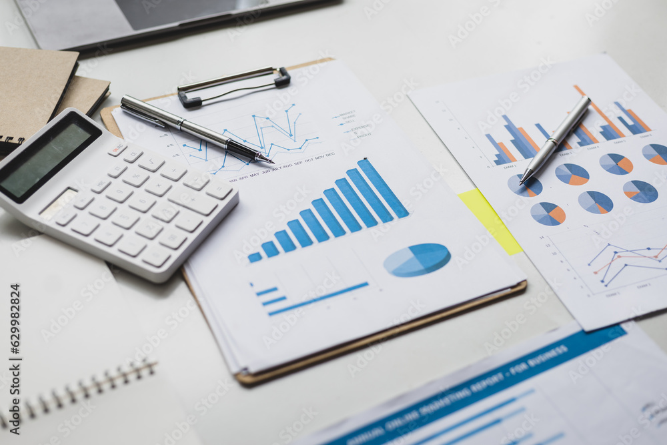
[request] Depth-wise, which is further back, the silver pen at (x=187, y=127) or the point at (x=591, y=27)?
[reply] the point at (x=591, y=27)
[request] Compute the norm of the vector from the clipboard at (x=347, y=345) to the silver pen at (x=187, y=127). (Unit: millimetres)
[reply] 243 millimetres
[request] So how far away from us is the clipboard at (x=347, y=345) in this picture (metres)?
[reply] 0.50 metres
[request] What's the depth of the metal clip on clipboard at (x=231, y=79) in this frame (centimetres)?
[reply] 66 centimetres
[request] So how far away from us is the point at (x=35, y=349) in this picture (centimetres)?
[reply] 48 centimetres
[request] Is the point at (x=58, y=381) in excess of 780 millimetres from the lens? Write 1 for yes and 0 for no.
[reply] 0
